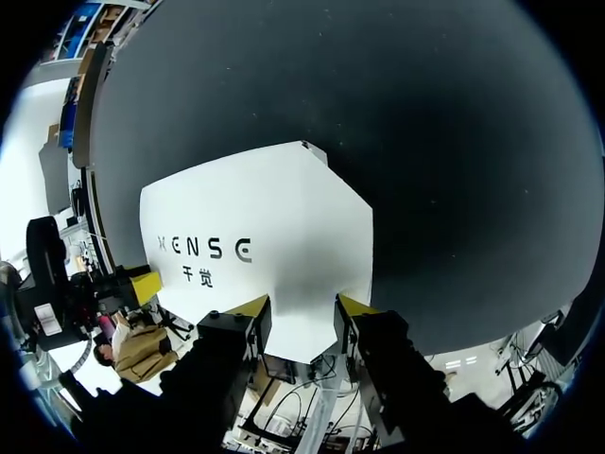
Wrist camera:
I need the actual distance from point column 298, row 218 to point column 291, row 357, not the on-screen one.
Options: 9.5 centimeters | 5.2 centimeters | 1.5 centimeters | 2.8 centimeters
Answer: 9.5 centimeters
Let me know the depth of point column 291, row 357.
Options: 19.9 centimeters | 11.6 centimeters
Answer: 11.6 centimeters
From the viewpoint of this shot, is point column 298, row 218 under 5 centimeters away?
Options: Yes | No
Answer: No
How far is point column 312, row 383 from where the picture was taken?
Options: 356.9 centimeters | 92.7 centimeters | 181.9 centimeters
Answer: 92.7 centimeters
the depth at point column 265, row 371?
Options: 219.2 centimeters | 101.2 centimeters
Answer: 101.2 centimeters
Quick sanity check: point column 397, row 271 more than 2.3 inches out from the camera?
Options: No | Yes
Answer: Yes
